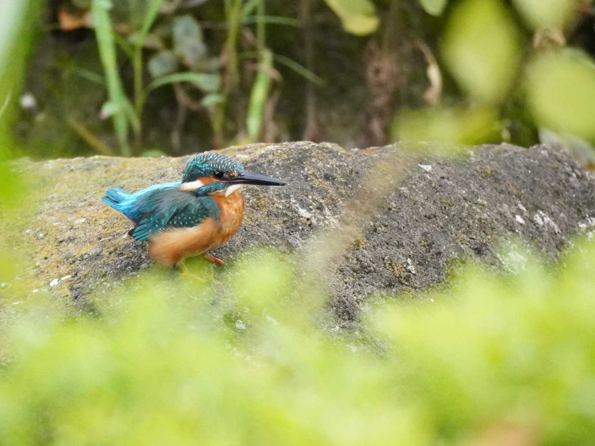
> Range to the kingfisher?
~30.5 inches
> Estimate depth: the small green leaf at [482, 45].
~18.8 inches
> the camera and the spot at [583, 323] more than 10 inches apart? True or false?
true
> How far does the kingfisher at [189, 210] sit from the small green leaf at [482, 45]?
~12.8 inches
